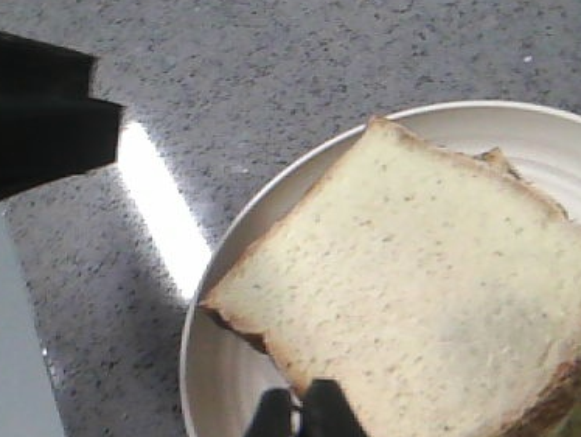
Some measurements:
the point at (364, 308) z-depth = 26 centimeters
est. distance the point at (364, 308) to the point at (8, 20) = 44 centimeters
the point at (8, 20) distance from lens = 59 centimeters
